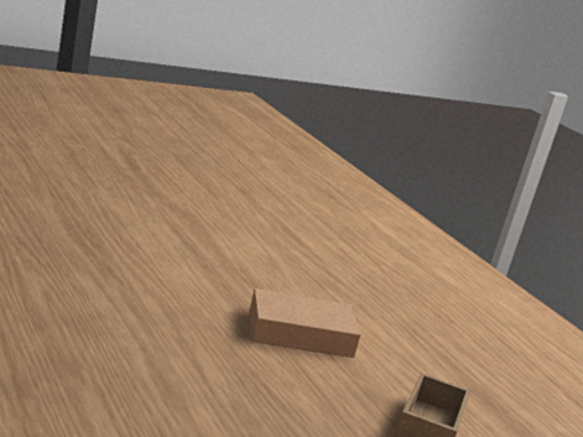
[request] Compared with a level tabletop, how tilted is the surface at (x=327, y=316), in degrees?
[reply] About 0 degrees.
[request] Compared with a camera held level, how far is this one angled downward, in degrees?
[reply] About 19 degrees.
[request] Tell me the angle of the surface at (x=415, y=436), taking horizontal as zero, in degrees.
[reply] About 90 degrees.
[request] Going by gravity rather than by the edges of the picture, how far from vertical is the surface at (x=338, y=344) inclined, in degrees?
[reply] About 0 degrees.
